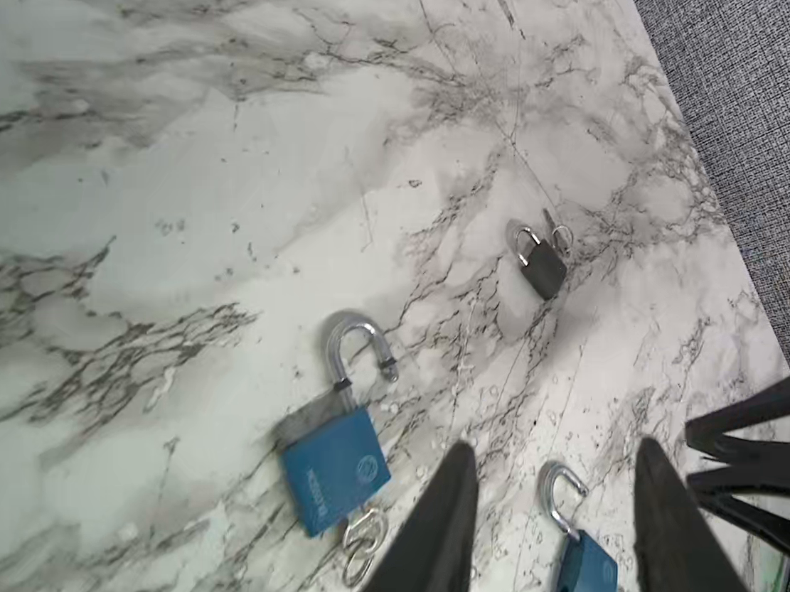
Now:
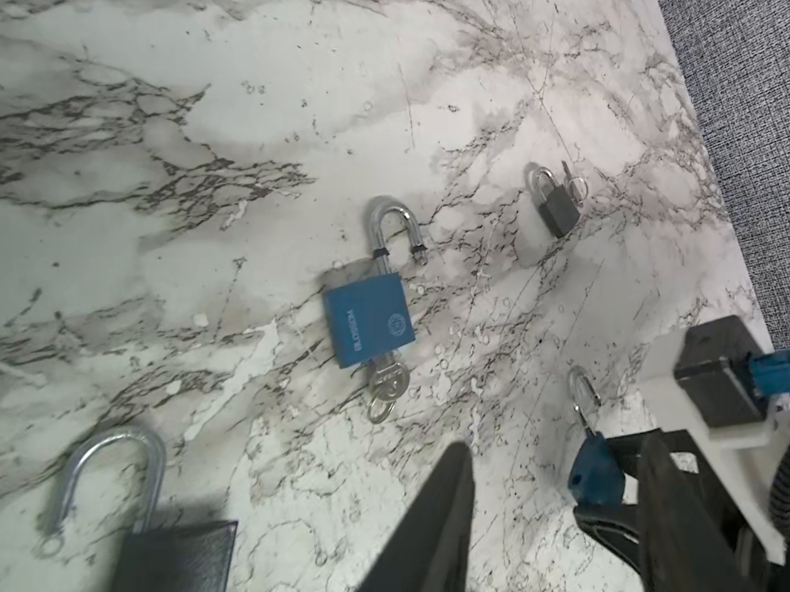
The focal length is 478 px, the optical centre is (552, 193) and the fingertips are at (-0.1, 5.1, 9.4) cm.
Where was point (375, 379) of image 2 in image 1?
[348, 536]
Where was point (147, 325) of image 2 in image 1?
[59, 561]
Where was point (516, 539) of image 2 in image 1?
out of view
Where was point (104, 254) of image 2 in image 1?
out of view
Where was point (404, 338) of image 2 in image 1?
[376, 482]
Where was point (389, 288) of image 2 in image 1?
[354, 429]
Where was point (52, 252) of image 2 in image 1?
out of view
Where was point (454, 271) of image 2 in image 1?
[430, 374]
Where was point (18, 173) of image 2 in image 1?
out of view
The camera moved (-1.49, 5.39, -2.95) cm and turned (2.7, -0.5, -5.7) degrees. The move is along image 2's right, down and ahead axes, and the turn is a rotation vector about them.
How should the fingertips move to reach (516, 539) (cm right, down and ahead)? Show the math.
Same point in image 1: out of view, so can't triangulate
Depth ≈ 26.6 cm
Right of the camera ≈ -2.1 cm
Down from the camera ≈ 18.0 cm
From the fingertips = (right, down, depth) − fingertips = (-2.1, 18.0, 26.6) − (-0.1, 5.1, 9.4) = (-2.0, 12.9, 17.2) cm
If I closed now, would that point be between the fingertips? no
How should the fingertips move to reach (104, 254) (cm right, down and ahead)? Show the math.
Same point in image 1: out of view, so can't triangulate
Depth ≈ 17.4 cm
Right of the camera ≈ -16.4 cm
Down from the camera ≈ 2.1 cm
From the fingertips = (right, down, depth) − fingertips = (-16.4, 2.1, 17.4) − (-0.1, 5.1, 9.4) = (-16.3, -3.0, 8.0) cm
If I closed now, would that point be between the fingertips? no
